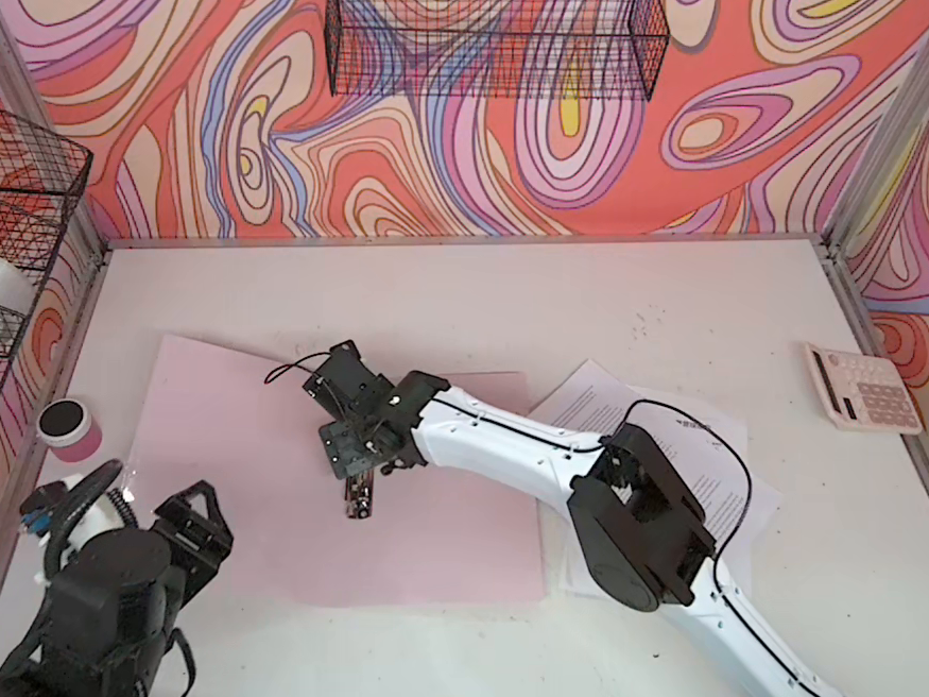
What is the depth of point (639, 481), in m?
0.657
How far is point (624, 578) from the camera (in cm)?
60.8
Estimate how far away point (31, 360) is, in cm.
109.1
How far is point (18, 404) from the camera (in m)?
1.053
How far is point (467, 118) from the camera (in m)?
1.123
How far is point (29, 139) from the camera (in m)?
0.855
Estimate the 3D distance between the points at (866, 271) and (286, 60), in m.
0.940
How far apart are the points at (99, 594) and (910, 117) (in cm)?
116.0
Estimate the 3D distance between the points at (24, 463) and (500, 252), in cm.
75.3
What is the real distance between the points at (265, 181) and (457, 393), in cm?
61.2
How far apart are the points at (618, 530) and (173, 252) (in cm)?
91.3
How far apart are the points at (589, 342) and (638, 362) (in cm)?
7.3
